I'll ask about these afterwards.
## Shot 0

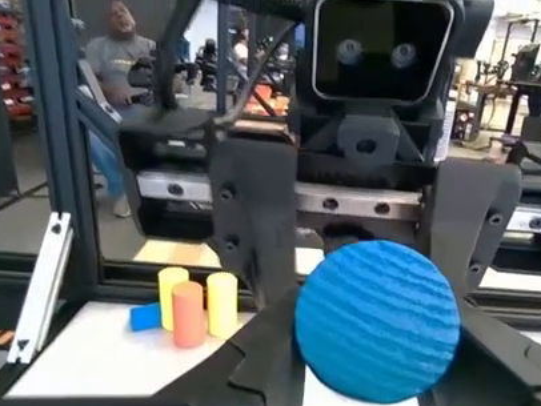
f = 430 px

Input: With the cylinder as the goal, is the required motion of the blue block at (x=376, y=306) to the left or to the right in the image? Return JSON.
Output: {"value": "left"}
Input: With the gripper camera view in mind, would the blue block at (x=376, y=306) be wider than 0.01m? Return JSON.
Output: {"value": true}
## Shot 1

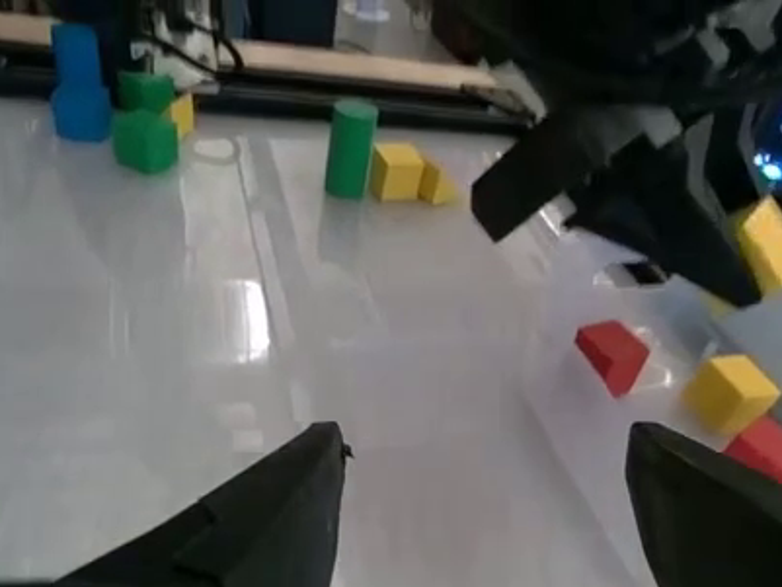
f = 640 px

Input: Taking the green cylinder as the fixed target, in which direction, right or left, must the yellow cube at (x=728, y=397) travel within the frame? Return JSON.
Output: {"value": "left"}
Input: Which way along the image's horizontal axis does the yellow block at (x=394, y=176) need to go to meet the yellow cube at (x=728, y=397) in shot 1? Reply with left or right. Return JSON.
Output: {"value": "right"}
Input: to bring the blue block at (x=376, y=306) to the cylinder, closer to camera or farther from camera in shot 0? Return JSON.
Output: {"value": "farther"}
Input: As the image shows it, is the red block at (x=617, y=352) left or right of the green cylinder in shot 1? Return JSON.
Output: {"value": "right"}
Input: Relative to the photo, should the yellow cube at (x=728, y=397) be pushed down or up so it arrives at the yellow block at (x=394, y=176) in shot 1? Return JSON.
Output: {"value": "up"}
